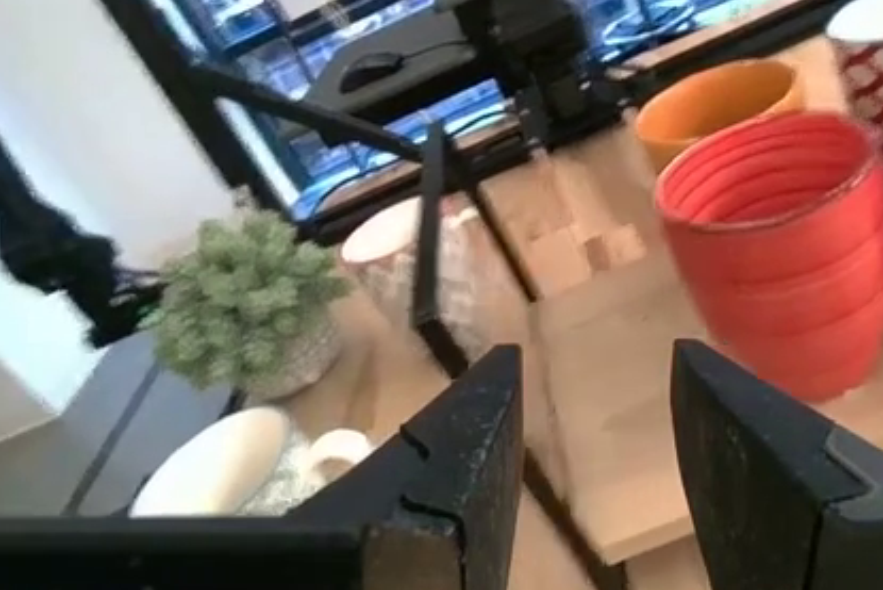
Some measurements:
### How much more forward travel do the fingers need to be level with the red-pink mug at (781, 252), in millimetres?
134 mm.

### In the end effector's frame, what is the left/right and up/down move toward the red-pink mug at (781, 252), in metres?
0.078 m right and 0.030 m down.

